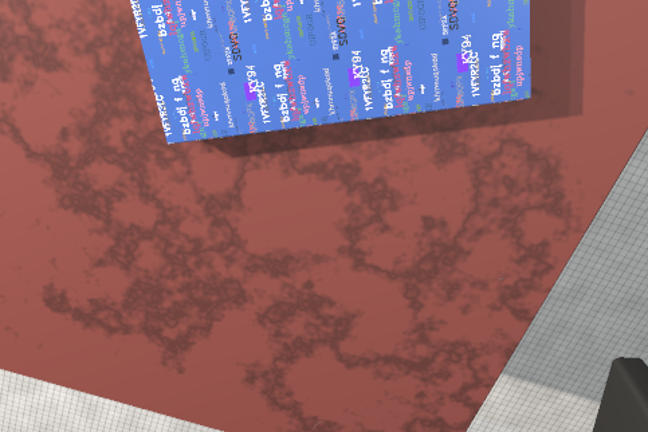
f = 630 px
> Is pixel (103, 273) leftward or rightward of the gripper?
Pretty sure it's left.
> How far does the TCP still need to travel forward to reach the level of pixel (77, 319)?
Something like 0.314m.
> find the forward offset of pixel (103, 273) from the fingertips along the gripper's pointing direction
0.312m more.
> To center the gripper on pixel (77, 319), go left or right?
Confirmed: left.
